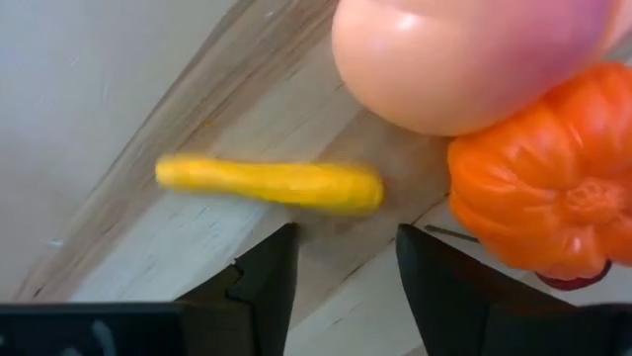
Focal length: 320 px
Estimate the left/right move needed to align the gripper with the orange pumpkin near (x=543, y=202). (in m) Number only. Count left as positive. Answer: -0.036
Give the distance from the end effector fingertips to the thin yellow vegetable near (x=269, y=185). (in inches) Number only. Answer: 1.3
